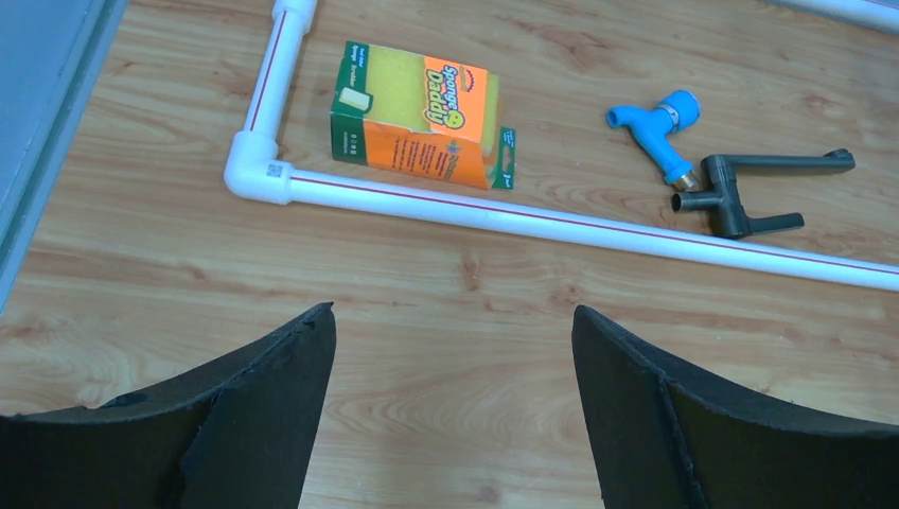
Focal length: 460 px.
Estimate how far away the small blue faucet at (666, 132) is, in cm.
46.0
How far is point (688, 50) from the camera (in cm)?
53.1
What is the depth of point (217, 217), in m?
0.357
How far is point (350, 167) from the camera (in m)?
0.394
